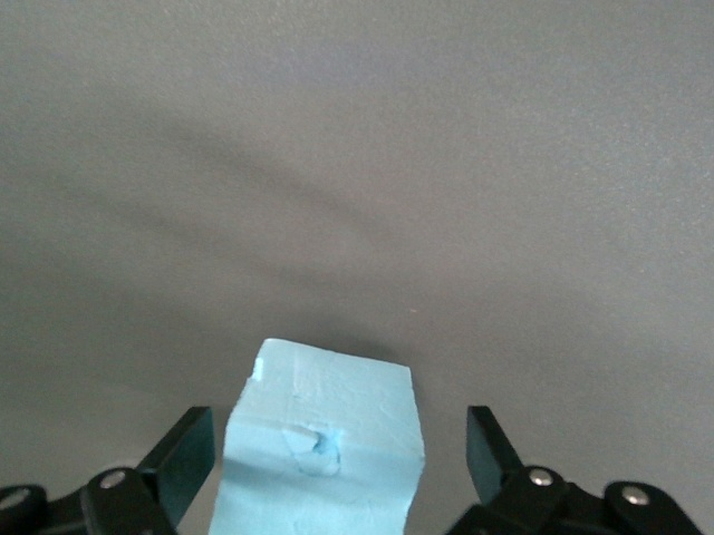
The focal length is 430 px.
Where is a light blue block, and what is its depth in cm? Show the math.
Location: (324, 451)
Endpoints: (227, 434), (423, 466)
Size in the image = sqrt((423 - 227)^2 + (466 - 434)^2) = 199 px
True size ≈ 5.8 cm
Depth = focal length * true size / size in the image = 430 * 5.8 / 199 = 12.5 cm
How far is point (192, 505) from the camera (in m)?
0.197
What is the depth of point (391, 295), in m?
0.170
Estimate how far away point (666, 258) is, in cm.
16.7
